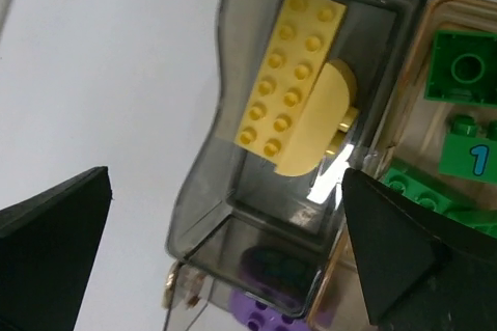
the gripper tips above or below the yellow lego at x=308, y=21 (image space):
below
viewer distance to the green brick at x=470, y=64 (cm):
18
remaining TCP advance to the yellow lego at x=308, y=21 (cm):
10
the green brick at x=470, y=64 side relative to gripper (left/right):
right
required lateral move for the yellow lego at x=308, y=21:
right
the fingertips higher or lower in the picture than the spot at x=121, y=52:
lower
